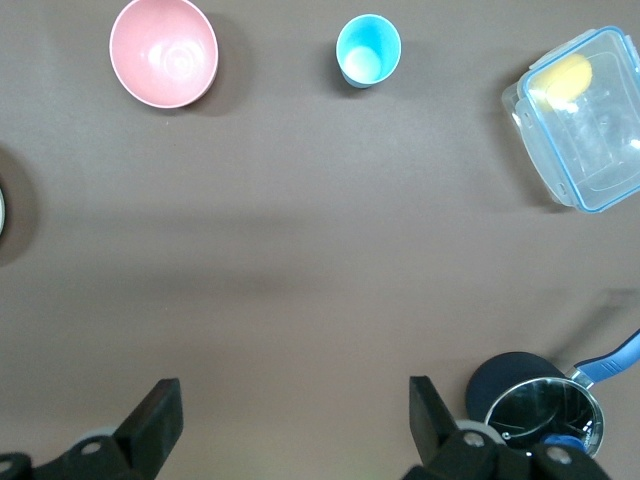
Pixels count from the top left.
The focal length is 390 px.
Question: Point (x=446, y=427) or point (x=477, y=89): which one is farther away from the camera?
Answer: Point (x=477, y=89) lies farther out.

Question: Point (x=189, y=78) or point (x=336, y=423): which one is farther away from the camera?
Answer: Point (x=336, y=423) lies farther out.

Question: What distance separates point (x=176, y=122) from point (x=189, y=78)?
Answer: Best guess: 2.5 inches.

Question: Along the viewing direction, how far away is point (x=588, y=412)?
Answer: Depth: 21.4 inches.

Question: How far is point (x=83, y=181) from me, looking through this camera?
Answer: 22.2 inches, roughly.

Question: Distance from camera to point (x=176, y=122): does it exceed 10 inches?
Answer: Yes

